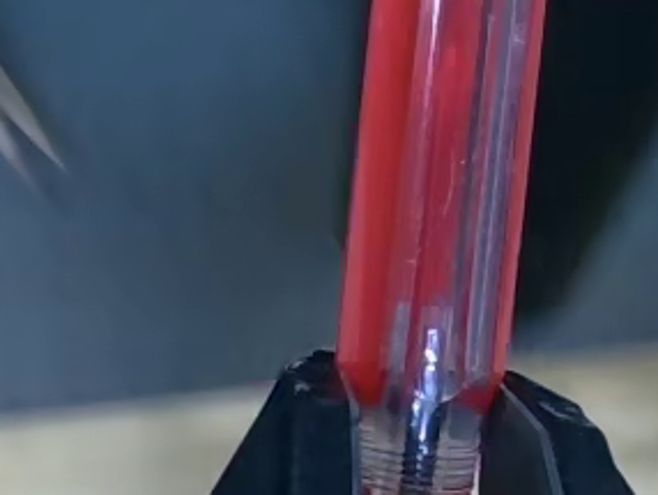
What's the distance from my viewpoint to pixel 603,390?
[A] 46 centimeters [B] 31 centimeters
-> [A] 46 centimeters
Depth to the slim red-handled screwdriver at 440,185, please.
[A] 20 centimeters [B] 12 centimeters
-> [B] 12 centimeters
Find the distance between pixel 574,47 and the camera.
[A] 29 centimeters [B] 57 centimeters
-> [A] 29 centimeters
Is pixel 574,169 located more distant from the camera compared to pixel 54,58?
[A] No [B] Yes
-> [B] Yes
